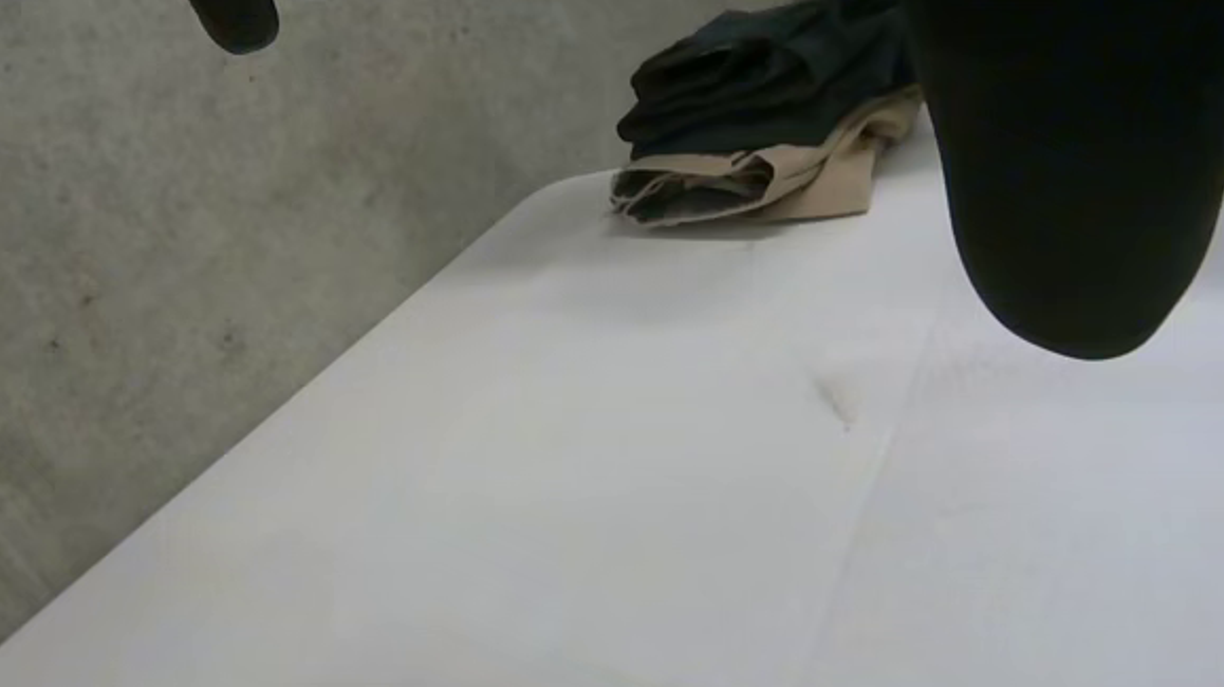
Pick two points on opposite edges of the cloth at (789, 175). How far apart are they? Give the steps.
Physical size: about 21.1 cm
Edge pixels: (629, 218), (880, 151)
Size in pixels = sqrt((880 - 629)^2 + (218 - 151)^2) = 260 px
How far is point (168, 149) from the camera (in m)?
0.691
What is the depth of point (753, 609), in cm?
32.6
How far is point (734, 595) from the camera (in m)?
0.336
